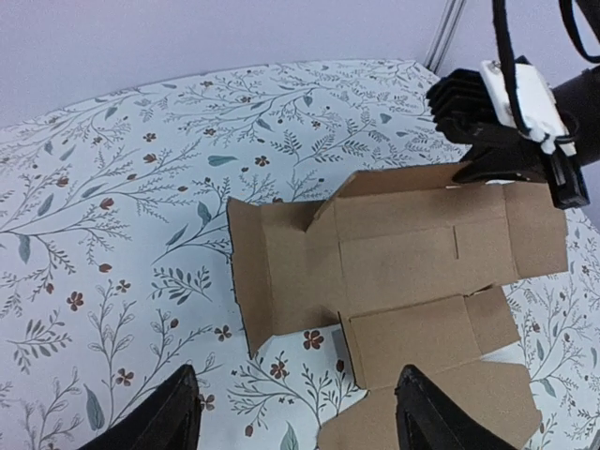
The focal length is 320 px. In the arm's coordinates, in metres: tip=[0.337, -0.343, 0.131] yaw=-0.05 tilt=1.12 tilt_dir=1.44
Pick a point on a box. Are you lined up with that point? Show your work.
Box: at (398, 260)
Where the gripper would land, going straight down: (266, 413)
Gap right in the image ~ 0.099 m
Gap up in the image ~ 0.116 m
Image right, in the arm's axes = (cos(yaw), sin(yaw)) = (cos(-0.05), sin(-0.05)) = (0.999, -0.050)
Image up, in the arm's axes = (-sin(yaw), cos(yaw)) = (0.050, 0.999)
Move = gap right * image right + gap up * image up = 0.099 * (0.999, -0.050) + 0.116 * (0.050, 0.999) = (0.105, 0.111) m
Target = tip + move = (0.337, -0.343) + (0.105, 0.111) = (0.442, -0.232) m
Distance to move = sqrt(0.105**2 + 0.111**2) = 0.153 m
Lined up (within 0.02 m)? 0.153 >= 0.02, so no
